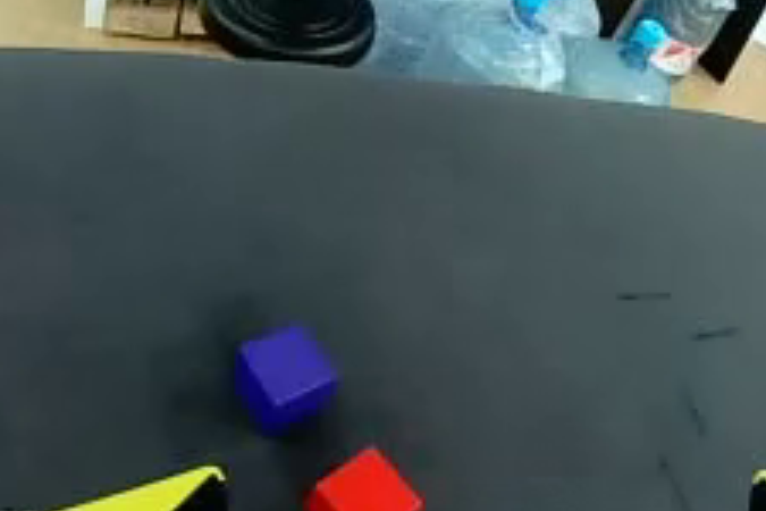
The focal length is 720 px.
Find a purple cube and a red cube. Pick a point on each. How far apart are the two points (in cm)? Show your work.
Purple cube: pixel (284, 376), depth ≈ 26.9 cm
Red cube: pixel (365, 502), depth ≈ 24.8 cm
Difference across the image ≈ 5.5 cm
Depth difference = 26.9 - 24.8 = 2.1 cm
Straight-line distance = √(difference across the image² + depth difference²) = √(5.5² + 2.1²) = 5.9 cm
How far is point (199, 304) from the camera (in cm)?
30.4
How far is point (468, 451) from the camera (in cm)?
31.2
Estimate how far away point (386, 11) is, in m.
1.41
